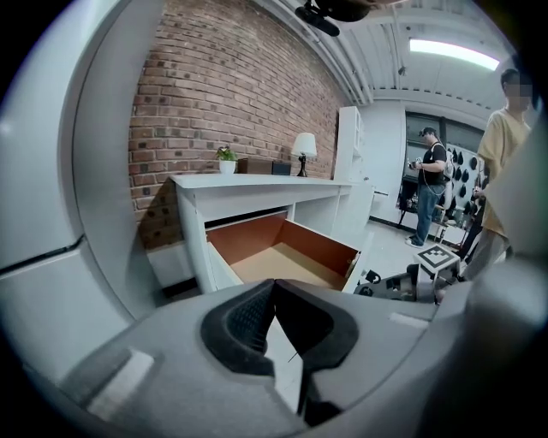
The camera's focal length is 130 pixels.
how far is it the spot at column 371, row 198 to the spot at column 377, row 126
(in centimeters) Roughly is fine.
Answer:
186 centimeters
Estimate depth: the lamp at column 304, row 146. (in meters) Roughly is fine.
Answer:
0.95 meters
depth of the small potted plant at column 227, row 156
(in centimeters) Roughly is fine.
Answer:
62 centimeters
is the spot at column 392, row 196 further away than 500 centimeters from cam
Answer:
nope
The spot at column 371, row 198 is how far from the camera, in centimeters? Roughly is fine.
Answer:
174 centimeters
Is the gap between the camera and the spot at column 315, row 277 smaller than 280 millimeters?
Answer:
nope
